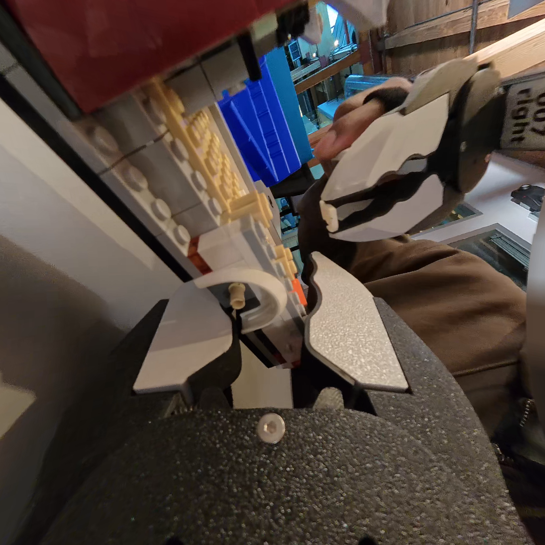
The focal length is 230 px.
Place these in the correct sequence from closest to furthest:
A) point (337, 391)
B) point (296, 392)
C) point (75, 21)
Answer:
point (75, 21) → point (337, 391) → point (296, 392)

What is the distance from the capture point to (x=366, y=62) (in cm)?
485.2

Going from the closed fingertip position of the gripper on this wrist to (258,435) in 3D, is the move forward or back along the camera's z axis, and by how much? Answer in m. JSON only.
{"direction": "back", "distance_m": 0.095}

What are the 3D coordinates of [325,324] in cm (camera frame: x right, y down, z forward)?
(1.9, 1.8, 8.0)

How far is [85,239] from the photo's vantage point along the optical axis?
0.340 feet

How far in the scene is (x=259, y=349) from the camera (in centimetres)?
9.9

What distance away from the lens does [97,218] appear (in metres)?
0.113

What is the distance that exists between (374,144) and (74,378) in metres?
0.166

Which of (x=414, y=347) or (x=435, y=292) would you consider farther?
(x=435, y=292)

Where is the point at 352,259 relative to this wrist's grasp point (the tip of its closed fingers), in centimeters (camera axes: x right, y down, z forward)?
(14.0, -1.2, 25.3)

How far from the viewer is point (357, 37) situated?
4638 mm

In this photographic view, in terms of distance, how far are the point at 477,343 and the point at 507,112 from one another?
235mm

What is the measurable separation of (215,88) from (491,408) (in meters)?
0.349

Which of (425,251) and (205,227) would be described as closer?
(205,227)

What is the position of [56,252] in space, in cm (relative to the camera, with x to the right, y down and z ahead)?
(-8.6, -0.8, 9.1)

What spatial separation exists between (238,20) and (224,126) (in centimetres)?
6.0

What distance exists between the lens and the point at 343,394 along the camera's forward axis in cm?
6.5

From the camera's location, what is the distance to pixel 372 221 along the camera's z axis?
0.428 ft

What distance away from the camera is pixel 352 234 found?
0.438 ft

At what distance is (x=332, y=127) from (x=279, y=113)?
392 millimetres

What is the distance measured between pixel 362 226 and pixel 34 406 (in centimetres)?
15.4

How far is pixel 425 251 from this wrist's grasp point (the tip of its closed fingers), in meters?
0.327

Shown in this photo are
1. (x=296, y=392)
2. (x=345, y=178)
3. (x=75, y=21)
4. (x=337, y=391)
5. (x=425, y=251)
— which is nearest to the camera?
(x=75, y=21)

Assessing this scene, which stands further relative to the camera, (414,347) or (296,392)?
(296,392)

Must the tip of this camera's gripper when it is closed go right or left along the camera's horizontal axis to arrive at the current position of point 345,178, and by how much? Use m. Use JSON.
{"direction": "right", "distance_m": 0.039}

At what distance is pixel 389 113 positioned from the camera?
122 millimetres

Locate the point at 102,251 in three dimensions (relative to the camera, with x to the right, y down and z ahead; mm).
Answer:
(-82, -10, 109)
